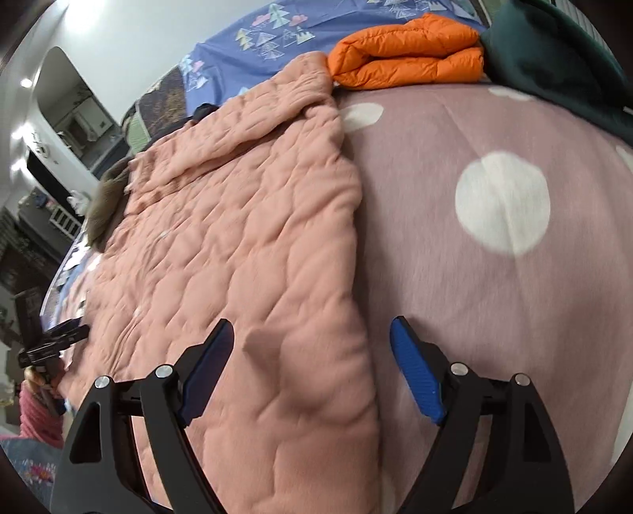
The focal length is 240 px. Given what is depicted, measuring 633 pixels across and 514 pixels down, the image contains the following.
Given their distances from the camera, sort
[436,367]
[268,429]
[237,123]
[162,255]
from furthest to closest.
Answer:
1. [237,123]
2. [162,255]
3. [268,429]
4. [436,367]

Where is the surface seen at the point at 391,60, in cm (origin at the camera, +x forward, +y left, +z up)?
(22.0, -9.7, 25.0)

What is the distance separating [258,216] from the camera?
190 millimetres

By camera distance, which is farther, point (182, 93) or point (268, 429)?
point (182, 93)

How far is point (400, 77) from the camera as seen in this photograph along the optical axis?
0.222 metres

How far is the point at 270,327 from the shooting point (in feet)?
0.414

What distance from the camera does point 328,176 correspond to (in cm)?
16.9

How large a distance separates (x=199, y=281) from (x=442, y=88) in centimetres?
31.8

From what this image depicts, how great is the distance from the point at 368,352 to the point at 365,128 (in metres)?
0.196

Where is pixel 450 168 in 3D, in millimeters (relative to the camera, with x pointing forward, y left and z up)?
(137, -92, 60)

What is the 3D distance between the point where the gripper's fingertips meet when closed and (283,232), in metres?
0.066

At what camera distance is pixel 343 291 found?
11.5 cm

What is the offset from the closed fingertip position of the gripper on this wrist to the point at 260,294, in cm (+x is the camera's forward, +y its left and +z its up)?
(1.4, 3.3, 1.5)

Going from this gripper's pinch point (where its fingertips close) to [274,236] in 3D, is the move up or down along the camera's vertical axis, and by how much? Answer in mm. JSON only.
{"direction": "up", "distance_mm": 52}

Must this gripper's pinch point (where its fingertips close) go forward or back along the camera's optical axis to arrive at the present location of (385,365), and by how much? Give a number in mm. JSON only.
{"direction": "back", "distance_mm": 26}

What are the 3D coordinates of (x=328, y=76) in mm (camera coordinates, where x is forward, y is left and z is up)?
(247, -19, 231)

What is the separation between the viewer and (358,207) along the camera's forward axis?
0.159 meters

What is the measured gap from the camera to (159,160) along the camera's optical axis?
357 mm

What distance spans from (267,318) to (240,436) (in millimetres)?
68

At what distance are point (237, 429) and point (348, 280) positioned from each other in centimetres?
9.7

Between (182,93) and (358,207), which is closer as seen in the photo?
(358,207)

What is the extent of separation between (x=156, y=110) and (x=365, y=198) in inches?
61.16

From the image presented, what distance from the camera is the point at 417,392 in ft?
0.242

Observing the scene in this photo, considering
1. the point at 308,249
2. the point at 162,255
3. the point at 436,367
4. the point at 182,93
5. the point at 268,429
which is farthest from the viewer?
the point at 182,93

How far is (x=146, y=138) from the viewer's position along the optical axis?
1.159m

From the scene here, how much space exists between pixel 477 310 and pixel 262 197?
0.598 ft
